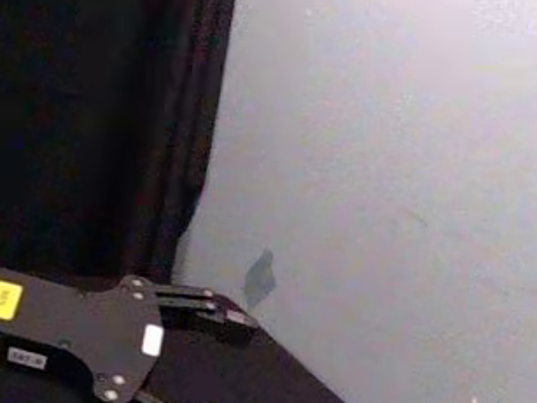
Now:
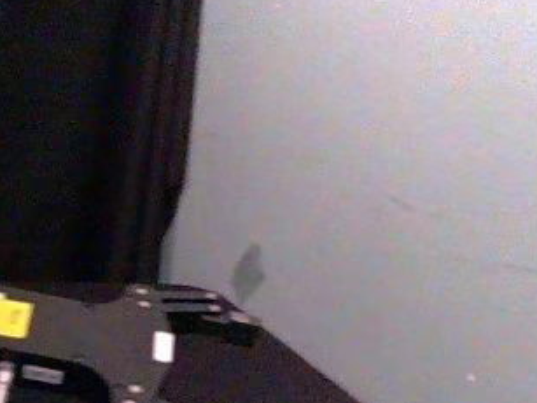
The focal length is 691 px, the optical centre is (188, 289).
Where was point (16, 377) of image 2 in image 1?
[0, 359]
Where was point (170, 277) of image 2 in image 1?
[183, 278]
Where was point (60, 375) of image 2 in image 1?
[44, 360]
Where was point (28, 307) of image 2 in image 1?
[18, 289]
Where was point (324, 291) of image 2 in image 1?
[332, 302]
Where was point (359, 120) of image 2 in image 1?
[380, 130]
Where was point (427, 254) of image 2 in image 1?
[438, 271]
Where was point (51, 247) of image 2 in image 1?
[65, 240]
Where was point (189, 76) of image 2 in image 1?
[215, 77]
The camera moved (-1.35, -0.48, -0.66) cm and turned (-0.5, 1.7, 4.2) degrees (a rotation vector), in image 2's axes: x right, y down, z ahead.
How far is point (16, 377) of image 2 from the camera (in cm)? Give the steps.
In image 1: (0, 359)
Lens distortion: small
Without the rotation = (0, 359) rotated by (0.5, -1.7, -4.2) degrees = (-17, 368)
Parallax in x = -17 - 16 = -33 px
Pixels from centre = -17 - 188 = -205 px
Depth = (focal length * move right - pixels from centre * move ahead) / parallax = (691 * (-1.35) - (-205) * (-0.66)) / (-33) = (-932.85 - 135.3) / (-33) = -1068.15 / (-33) = 32.4 cm
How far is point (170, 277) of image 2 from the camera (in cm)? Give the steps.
In image 1: (183, 278)
Lens distortion: small
Without the rotation = (183, 278) rotated by (0.5, -1.7, -4.2) degrees = (161, 273)
Parallax in x = 161 - 170 = -9 px, too small to triangulate
Depth ≈ 101.0 cm
